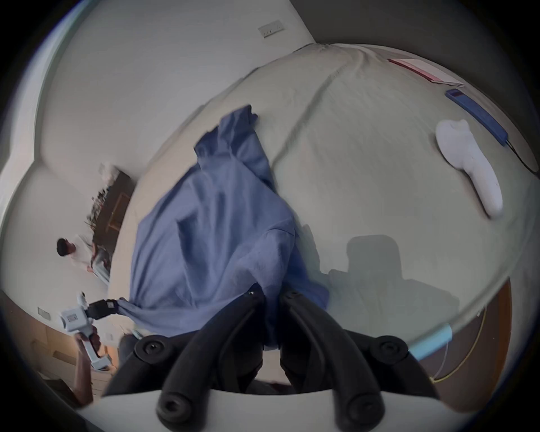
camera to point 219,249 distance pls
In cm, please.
About 20.6 cm.
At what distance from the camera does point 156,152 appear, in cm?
124.4 cm, roughly.
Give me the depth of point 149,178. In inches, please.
Estimated at 32.5 in.
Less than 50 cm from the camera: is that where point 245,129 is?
yes
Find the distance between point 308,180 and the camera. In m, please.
It's 0.199 m away.
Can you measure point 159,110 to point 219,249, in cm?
Around 146.6 cm, point to point.
